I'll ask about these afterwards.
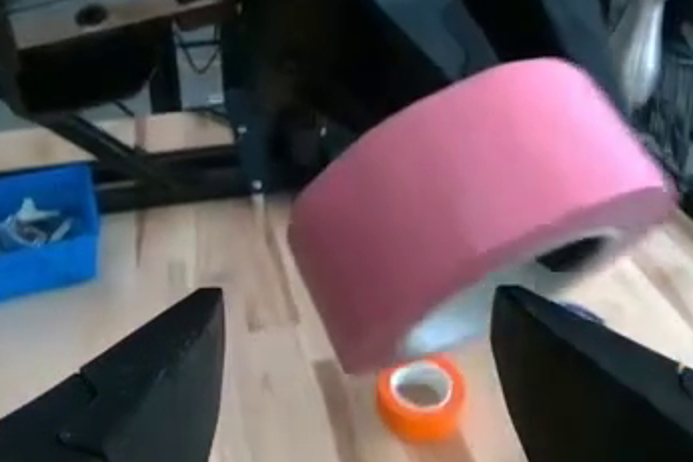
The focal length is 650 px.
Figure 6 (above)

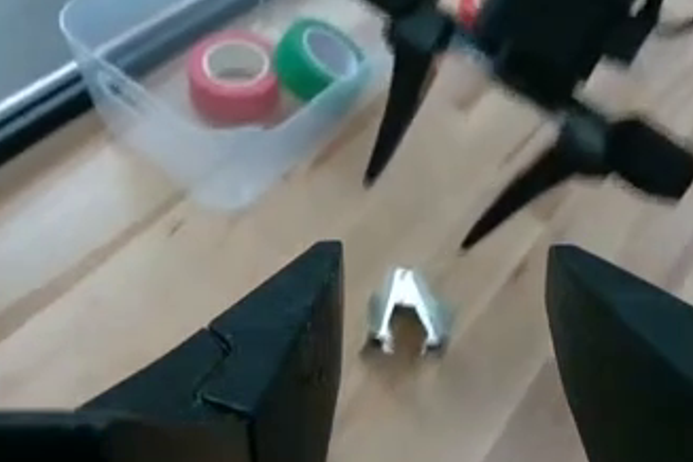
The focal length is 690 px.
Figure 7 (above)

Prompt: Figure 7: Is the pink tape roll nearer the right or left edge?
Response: left

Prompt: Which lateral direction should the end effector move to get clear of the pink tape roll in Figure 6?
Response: left

